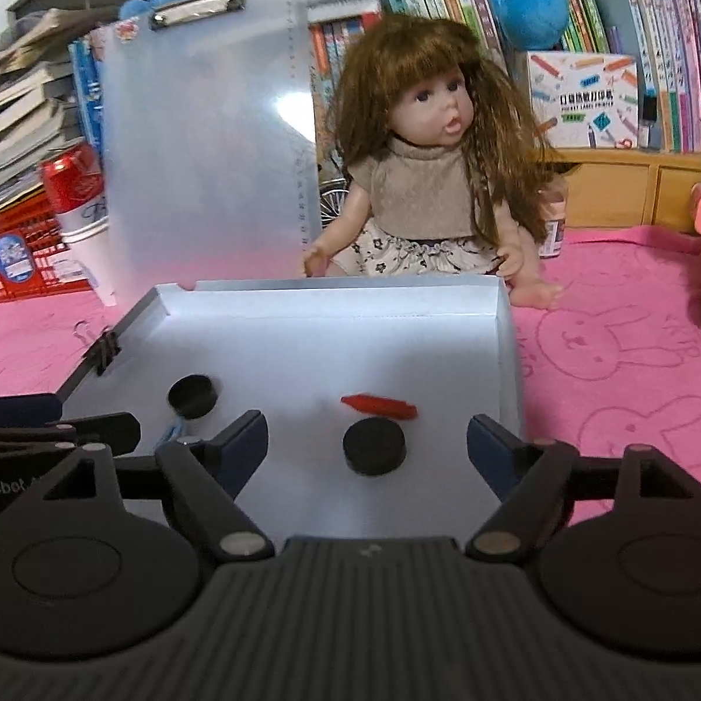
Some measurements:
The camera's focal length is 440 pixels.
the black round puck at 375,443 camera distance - 9 in
